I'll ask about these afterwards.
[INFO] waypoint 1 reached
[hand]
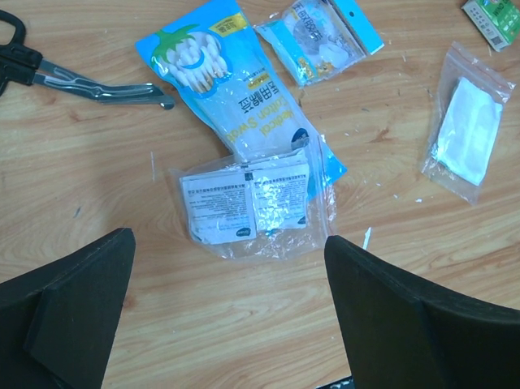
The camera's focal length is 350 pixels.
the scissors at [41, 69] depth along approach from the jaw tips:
5.7 in
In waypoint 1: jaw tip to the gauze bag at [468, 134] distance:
12.0 in
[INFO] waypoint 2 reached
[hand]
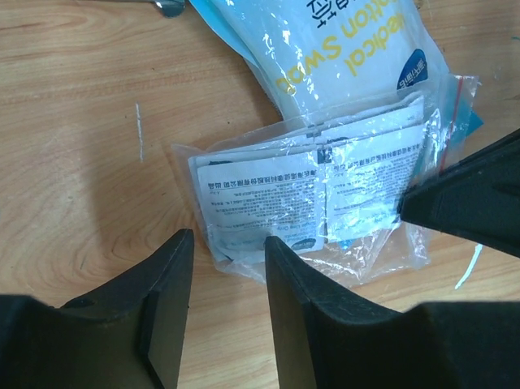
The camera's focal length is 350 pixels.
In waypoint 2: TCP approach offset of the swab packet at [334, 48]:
1.8 in
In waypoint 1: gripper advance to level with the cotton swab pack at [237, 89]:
5.9 in
